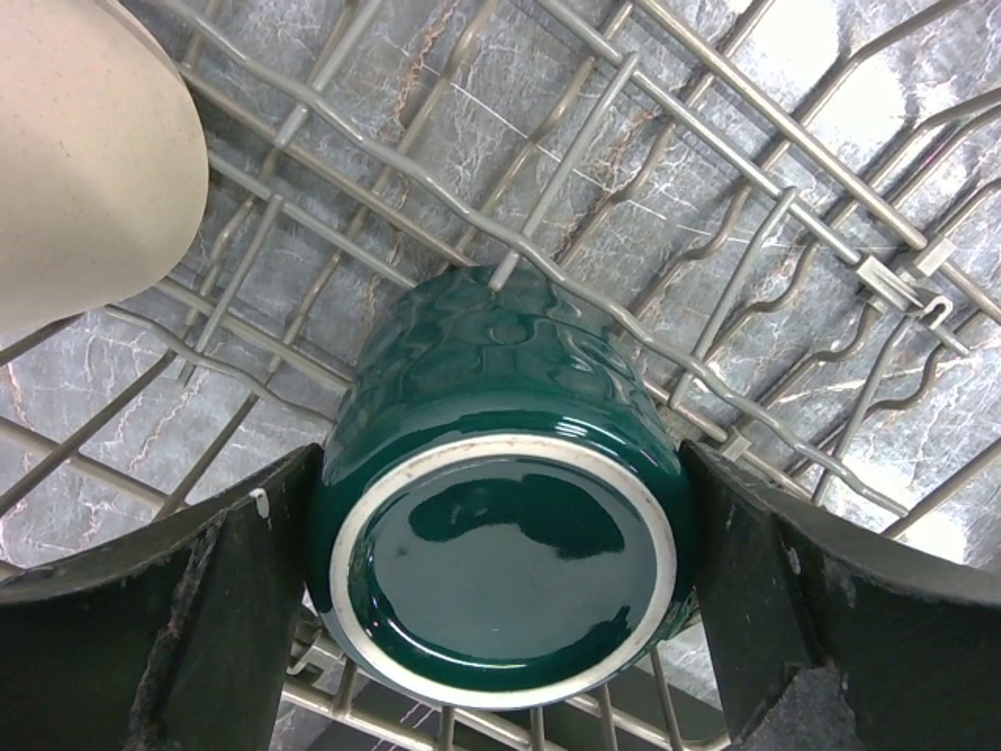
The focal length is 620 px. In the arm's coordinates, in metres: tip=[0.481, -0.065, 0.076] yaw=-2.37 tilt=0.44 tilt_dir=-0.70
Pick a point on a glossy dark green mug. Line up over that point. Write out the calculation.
Glossy dark green mug: at (502, 523)
Where the gripper would land: (502, 454)
Gap right in the image ≈ 0.001 m
Gap up in the image ≈ 0.004 m
Image right, in the arm's axes = (cos(yaw), sin(yaw)) = (cos(-2.37), sin(-2.37)) = (-0.717, -0.697)
Image up, in the arm's axes = (-sin(yaw), cos(yaw)) = (0.697, -0.717)
Move = gap right × image right + gap up × image up = 0.001 × (-0.717, -0.697) + 0.004 × (0.697, -0.717) = (0.002, -0.004) m
New position = tip + move = (0.481, -0.065) + (0.002, -0.004) = (0.483, -0.069) m
Distance to move = √(0.002² + (-0.004)²) = 0.004 m
Already lined up (within 0.02 m)? 0.004 < 0.02, so yes
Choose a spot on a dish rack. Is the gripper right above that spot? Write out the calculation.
Dish rack: at (801, 305)
Where the gripper would land: (502, 454)
Gap right in the image ≈ 0.093 m
Gap up in the image ≈ 0.017 m
Image right, in the arm's axes = (cos(yaw), sin(yaw)) = (cos(-2.37), sin(-2.37)) = (-0.717, -0.697)
Image up, in the arm's axes = (-sin(yaw), cos(yaw)) = (0.697, -0.717)
Move = gap right × image right + gap up × image up = 0.093 × (-0.717, -0.697) + 0.017 × (0.697, -0.717) = (-0.055, -0.077) m
New position = tip + move = (0.481, -0.065) + (-0.055, -0.077) = (0.426, -0.142) m
Distance to move = √((-0.055)² + (-0.077)²) = 0.095 m
Lined up (within 0.02 m)? 0.095 ≥ 0.02, so no
